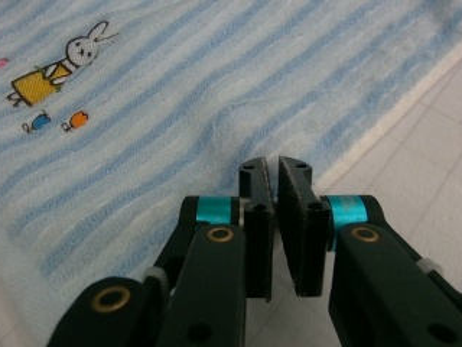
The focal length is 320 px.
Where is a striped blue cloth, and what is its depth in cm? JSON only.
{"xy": [110, 100], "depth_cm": 14.1}
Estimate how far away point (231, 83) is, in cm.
14.2
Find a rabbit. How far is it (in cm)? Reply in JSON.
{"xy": [36, 84], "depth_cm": 14.9}
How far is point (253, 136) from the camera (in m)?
0.127
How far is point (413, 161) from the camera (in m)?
0.118
